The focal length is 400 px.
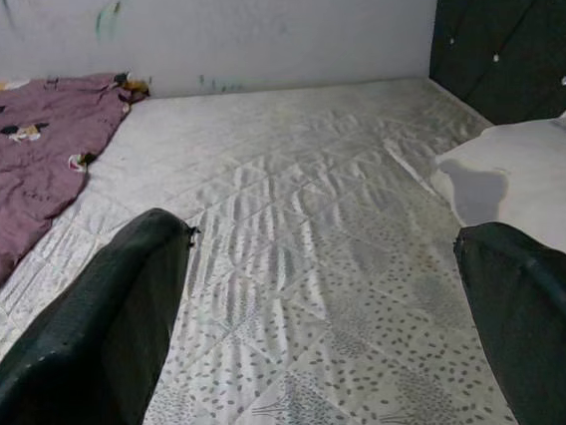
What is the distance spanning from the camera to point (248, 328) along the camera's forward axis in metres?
0.597

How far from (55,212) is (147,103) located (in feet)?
2.401

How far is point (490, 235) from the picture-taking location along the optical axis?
0.090 meters

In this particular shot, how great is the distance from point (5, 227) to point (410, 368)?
0.805 meters

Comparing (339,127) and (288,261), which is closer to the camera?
(288,261)

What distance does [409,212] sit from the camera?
0.824 meters

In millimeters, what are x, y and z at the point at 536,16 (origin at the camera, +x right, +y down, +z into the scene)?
(594, -459, 942)

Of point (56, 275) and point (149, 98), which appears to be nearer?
point (56, 275)

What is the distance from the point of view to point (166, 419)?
1.613 ft

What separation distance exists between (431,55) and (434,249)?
1.029 metres

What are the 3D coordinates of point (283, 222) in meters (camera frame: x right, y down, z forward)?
(0.002, 0.021, 0.816)

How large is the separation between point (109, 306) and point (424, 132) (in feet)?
3.898

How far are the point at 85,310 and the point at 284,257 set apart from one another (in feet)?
2.194

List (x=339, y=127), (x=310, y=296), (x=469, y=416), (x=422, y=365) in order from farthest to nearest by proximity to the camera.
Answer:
(x=339, y=127) > (x=310, y=296) > (x=422, y=365) > (x=469, y=416)

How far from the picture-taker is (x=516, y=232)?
0.286 feet

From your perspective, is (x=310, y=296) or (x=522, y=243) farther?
(x=310, y=296)

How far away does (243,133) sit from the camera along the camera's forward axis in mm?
1218

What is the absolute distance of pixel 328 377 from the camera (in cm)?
52.1

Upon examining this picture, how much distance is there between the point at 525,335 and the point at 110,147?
1262 millimetres

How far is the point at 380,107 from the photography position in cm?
131.9

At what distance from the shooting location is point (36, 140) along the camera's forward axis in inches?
47.75

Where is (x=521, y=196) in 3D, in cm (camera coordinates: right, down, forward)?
(36.5, -2.5, 61.4)

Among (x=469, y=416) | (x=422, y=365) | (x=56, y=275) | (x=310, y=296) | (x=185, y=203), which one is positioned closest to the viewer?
(x=469, y=416)
